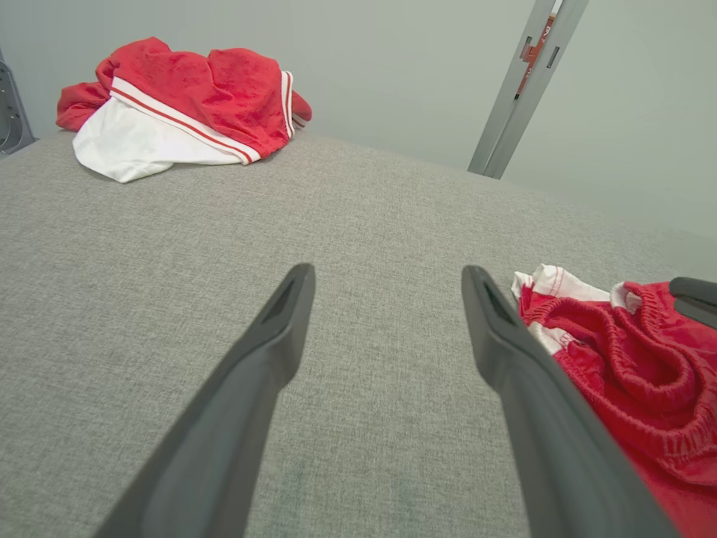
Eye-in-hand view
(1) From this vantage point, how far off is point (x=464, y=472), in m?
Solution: 0.176
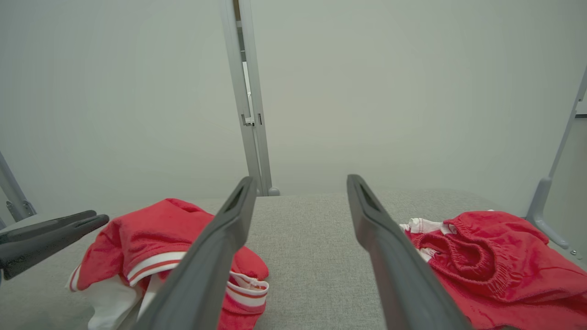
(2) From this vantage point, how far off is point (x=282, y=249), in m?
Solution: 0.326
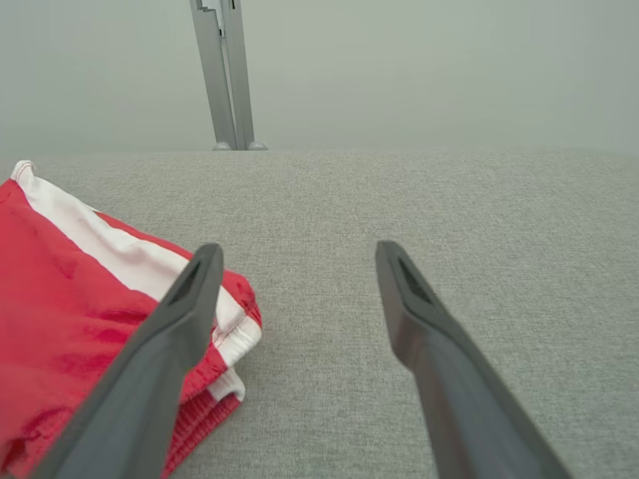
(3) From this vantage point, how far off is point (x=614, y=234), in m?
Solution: 0.302
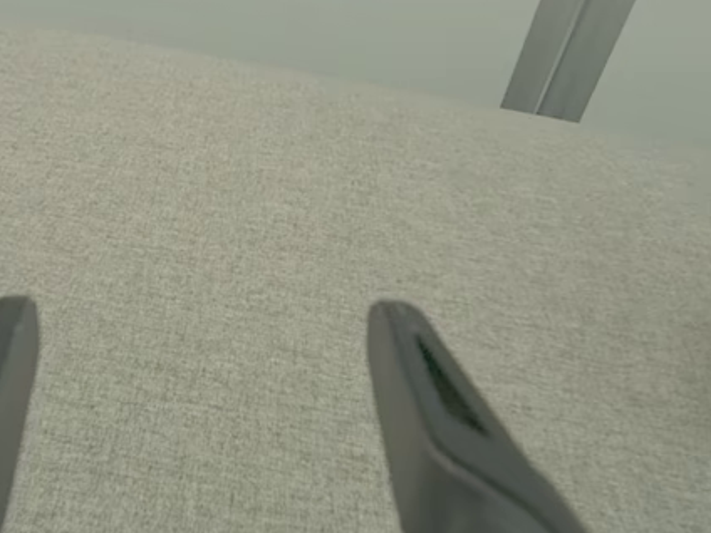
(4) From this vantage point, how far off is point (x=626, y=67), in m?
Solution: 0.791
